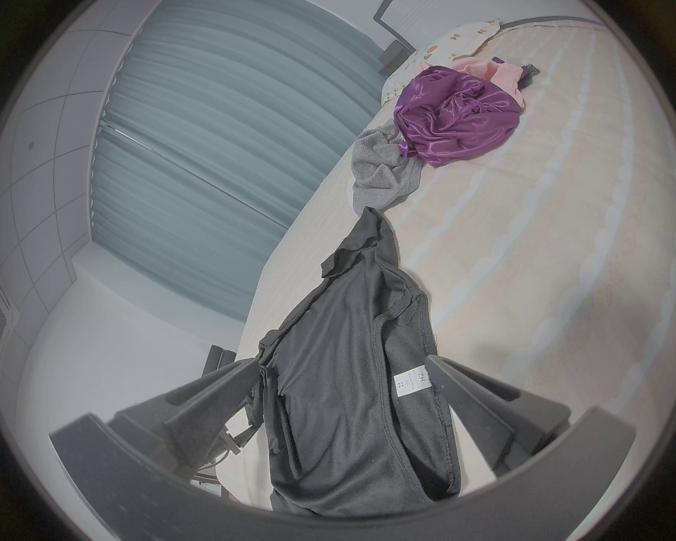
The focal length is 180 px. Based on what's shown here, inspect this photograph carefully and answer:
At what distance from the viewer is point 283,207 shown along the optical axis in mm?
1526

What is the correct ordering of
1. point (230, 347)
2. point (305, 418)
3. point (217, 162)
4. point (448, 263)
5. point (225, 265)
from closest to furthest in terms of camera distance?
point (448, 263) → point (305, 418) → point (217, 162) → point (225, 265) → point (230, 347)

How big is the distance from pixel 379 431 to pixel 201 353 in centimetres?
274.6

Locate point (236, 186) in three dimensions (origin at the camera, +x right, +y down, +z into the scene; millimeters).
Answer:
(-862, -713, 1349)

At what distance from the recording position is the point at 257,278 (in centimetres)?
198.0

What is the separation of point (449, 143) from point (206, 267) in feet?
7.509

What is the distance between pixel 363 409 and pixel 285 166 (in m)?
1.578

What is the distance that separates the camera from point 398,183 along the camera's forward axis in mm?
273

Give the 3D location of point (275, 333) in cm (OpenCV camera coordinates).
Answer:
(-15.5, 15.9, 43.4)

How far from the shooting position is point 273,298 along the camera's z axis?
26.98 inches

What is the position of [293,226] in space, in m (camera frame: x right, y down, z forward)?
(-0.295, -0.298, 1.192)

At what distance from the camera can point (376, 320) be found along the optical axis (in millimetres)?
186

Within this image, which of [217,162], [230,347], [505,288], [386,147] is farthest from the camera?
[230,347]

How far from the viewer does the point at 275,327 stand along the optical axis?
1.689 ft

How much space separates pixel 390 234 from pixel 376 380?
0.189m

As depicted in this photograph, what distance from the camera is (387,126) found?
0.979 feet

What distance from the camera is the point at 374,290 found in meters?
0.210

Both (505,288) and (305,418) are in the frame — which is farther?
(305,418)

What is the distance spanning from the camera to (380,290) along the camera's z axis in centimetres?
21.2

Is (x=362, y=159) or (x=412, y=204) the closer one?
(x=412, y=204)

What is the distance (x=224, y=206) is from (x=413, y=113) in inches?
67.20

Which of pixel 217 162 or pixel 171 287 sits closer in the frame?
pixel 217 162

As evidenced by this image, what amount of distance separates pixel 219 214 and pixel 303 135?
1013mm
